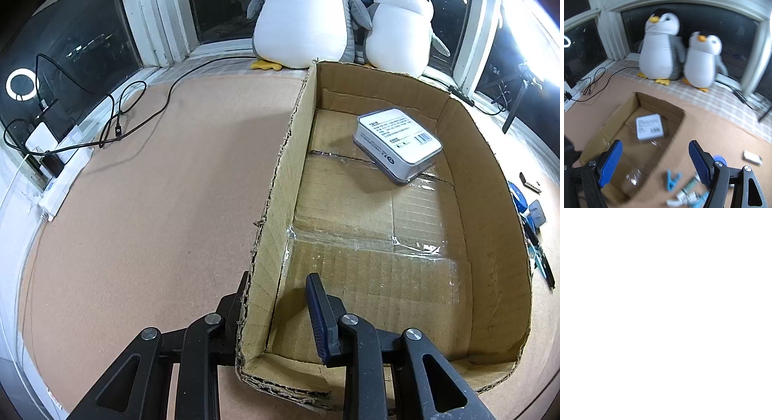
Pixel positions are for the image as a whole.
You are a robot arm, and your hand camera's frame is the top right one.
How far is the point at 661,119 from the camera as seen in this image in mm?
312

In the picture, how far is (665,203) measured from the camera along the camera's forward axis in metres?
0.170

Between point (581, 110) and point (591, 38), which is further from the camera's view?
point (591, 38)

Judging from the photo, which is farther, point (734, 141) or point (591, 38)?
point (591, 38)

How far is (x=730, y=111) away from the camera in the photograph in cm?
33.2

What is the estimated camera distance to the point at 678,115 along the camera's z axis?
0.920 feet

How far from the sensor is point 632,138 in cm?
27.7

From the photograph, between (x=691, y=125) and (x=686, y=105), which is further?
(x=686, y=105)

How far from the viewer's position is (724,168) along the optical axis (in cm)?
6.5

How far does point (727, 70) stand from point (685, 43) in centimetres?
21.1

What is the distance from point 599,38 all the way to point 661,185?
0.753m

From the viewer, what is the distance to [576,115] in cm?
33.6

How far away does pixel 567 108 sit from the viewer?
352mm

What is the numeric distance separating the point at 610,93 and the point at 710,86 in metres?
0.409

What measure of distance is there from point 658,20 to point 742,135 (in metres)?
0.449

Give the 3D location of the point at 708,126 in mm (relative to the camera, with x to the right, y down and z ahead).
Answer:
(120, 63, 300)

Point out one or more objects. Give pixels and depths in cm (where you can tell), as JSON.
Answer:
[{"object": "blue clip", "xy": [672, 181], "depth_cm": 19.8}, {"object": "small white block", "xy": [752, 156]}]

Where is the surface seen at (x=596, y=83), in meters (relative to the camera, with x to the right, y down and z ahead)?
(-0.365, -0.116, 0.465)
